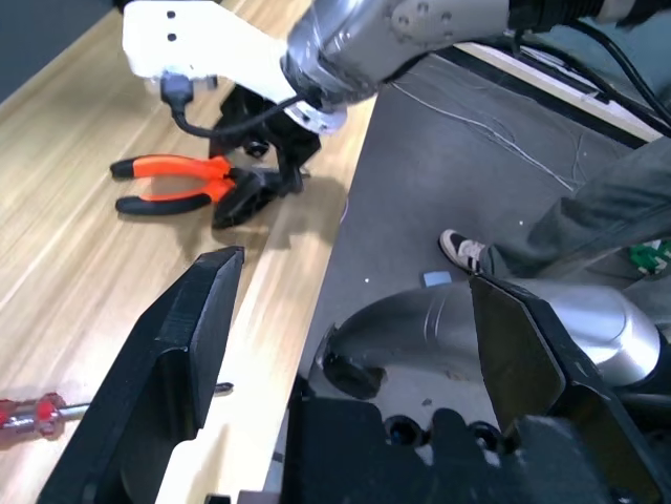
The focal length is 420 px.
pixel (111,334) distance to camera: 270 millimeters
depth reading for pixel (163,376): 78 millimeters
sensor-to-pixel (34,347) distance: 254 millimeters
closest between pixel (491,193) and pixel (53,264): pixel (53,264)
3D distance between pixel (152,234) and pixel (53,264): 66 millimeters
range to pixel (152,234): 313 millimeters
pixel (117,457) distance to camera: 61 millimeters
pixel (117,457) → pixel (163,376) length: 18 millimeters
